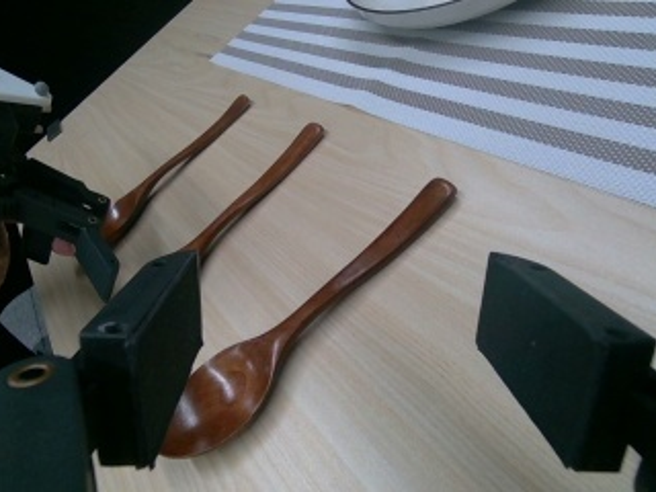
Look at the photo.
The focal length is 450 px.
**What distance is there between the spot at pixel column 622, row 144 and the spot at pixel column 167, row 337 in mm?**
208

**the camera and the spot at pixel column 616, row 91 more than 100mm apart?**
yes

**How far is the spot at pixel column 347, row 247 from where the picture was taken in mm?**
234

**Order the spot at pixel column 646, row 345 and the spot at pixel column 431, row 193 by distance to the camera: which is closest?**
spot at pixel column 646, row 345

**How do the spot at pixel column 452, row 146 and the spot at pixel column 622, row 144 compare, which is closer to the camera?**
spot at pixel column 622, row 144

